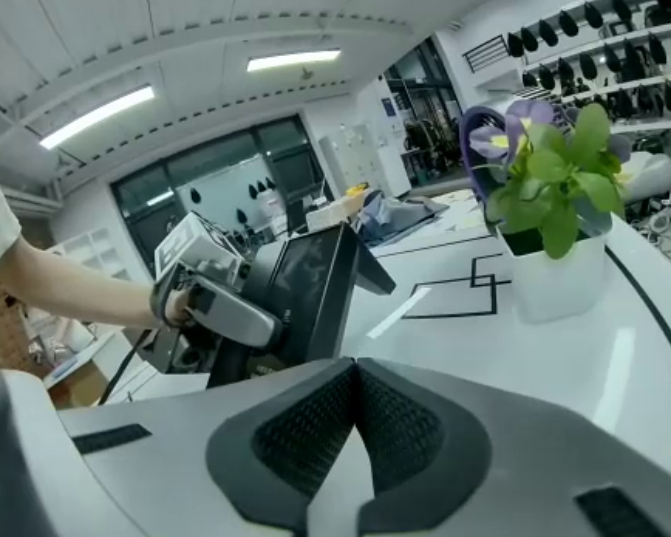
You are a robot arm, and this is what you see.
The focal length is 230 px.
Are the camera and point (325,209) more than 4 meters apart?

no

Estimate the distance from the camera to point (330,127). Use m.

3.96 meters

Depth of point (381,342) from the viewer, in m?

0.23 meters

